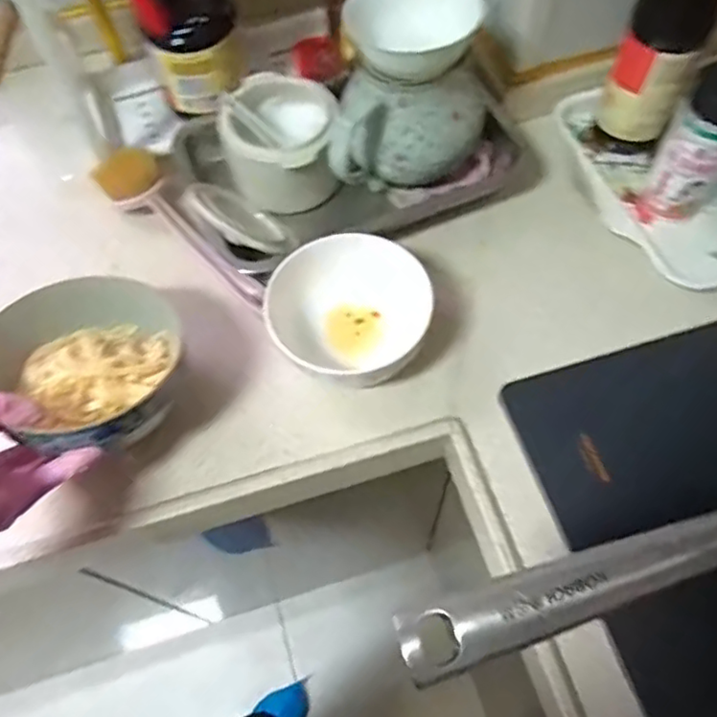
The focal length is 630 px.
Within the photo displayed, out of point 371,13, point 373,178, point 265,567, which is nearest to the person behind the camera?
point 371,13

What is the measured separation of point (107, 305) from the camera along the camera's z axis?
51.9 centimetres

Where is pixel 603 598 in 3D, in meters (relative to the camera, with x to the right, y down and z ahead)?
(0.103, 0.101, 0.267)

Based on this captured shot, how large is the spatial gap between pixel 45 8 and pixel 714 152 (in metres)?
0.602

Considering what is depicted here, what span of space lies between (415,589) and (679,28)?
967 mm

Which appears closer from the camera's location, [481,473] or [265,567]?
[481,473]

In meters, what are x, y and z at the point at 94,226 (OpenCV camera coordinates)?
(-0.259, -0.129, 0.622)

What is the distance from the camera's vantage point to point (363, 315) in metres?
0.565

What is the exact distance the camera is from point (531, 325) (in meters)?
0.563

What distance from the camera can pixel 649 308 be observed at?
1.870 ft

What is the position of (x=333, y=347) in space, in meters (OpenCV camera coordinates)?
(-0.022, -0.010, 0.554)

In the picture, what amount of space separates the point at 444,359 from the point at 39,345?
333 mm

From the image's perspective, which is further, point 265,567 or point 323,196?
point 265,567

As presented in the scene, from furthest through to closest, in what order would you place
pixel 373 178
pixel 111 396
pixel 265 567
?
pixel 265 567
pixel 373 178
pixel 111 396

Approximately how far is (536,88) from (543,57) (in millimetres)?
35

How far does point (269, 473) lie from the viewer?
499 mm

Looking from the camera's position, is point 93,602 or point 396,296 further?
point 93,602

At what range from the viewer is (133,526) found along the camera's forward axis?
481 millimetres

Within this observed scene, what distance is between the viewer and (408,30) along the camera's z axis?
51.3 cm

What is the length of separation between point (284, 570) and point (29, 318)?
882 millimetres

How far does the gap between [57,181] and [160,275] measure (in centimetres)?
15.7

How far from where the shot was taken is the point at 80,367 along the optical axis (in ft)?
1.566

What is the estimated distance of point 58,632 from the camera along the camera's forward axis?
1.254 meters
